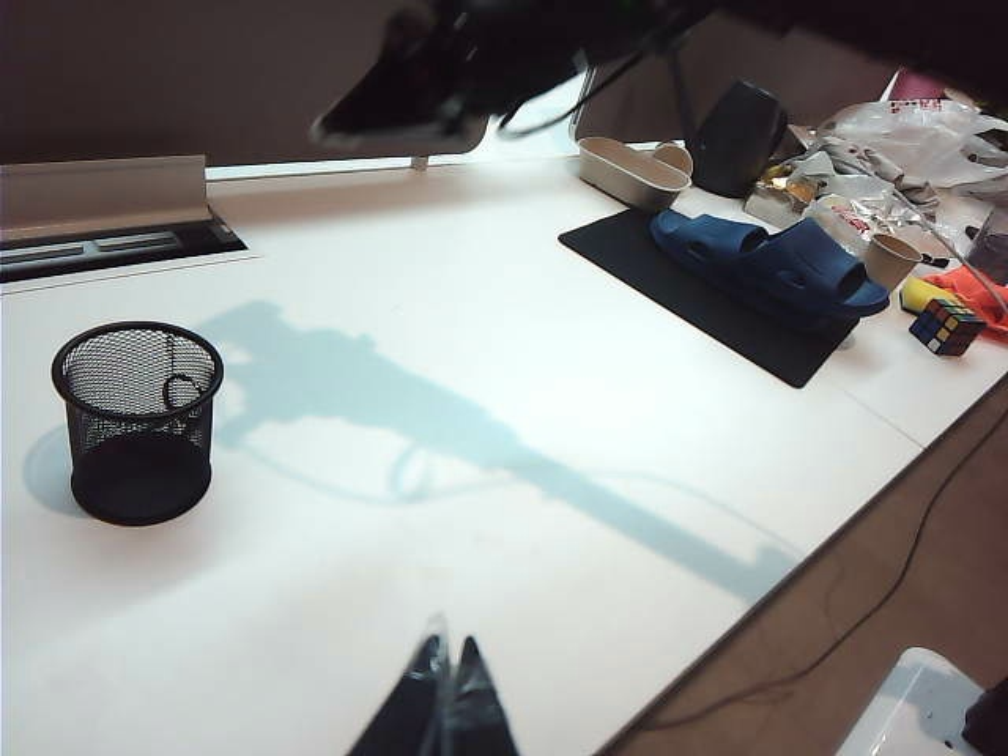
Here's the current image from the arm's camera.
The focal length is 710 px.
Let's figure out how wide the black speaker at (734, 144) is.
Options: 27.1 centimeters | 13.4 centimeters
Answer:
13.4 centimeters
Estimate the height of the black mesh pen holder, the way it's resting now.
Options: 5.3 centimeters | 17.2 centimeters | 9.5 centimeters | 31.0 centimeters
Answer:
9.5 centimeters
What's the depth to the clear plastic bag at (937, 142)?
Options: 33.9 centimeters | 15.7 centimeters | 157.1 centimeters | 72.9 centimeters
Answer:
157.1 centimeters
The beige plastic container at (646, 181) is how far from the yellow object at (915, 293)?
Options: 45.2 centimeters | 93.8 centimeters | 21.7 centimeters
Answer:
45.2 centimeters
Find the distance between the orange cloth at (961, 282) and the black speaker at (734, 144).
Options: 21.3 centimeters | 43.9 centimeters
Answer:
43.9 centimeters
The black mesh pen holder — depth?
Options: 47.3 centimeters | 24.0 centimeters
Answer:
47.3 centimeters
